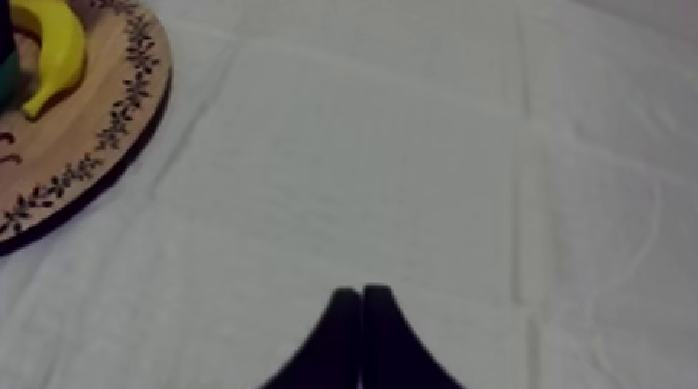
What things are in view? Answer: Round wooden board, banana, part of a dark object, white cloth, black gripper fingers
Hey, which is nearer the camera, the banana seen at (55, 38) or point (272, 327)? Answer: point (272, 327)
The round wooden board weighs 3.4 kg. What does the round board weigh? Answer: 3.4 kg
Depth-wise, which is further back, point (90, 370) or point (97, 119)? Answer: point (97, 119)
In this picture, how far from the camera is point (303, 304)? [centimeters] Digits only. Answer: 29.2
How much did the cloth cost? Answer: Can't tell from the photo
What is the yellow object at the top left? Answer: It is a banana.
